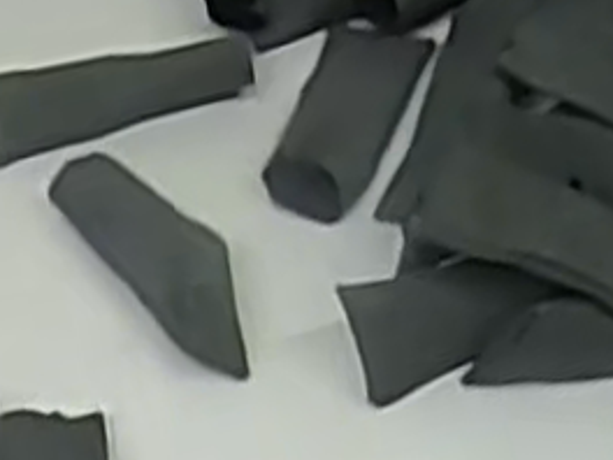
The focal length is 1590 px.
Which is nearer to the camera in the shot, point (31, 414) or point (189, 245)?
point (31, 414)

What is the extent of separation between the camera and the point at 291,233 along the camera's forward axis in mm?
574

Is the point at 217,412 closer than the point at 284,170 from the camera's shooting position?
Yes

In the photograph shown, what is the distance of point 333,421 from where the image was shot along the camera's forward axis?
52.4cm

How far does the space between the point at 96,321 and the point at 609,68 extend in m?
0.21

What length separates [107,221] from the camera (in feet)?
1.85

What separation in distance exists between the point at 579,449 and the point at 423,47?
19.4 centimetres

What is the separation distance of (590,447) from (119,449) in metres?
0.15

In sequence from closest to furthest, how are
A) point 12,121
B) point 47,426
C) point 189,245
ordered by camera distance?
1. point 47,426
2. point 189,245
3. point 12,121

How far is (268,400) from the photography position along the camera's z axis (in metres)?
0.53

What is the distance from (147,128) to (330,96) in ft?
0.24

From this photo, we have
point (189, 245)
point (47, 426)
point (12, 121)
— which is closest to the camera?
point (47, 426)

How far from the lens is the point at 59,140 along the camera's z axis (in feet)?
2.00

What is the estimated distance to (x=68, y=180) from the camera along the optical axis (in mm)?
572

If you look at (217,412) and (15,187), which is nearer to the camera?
(217,412)

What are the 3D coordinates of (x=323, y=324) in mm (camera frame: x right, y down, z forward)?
(6, 32, 549)

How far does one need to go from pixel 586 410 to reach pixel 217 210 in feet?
0.49

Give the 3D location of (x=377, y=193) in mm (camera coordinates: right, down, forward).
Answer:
(26, -13, 591)

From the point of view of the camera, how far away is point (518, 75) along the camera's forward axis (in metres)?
0.60

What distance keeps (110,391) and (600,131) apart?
199mm

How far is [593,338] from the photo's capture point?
51.8cm

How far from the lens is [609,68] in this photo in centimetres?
58.6

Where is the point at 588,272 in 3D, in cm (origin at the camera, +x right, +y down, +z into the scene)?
(9.0, 1.4, 52.0)
